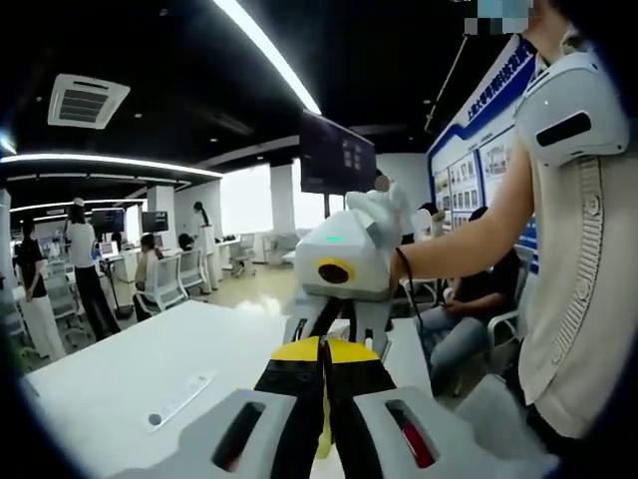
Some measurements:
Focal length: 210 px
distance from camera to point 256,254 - 5.06 meters
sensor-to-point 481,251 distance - 0.23 meters
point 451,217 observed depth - 3.09 meters
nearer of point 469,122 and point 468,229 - point 468,229
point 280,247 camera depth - 4.86 meters
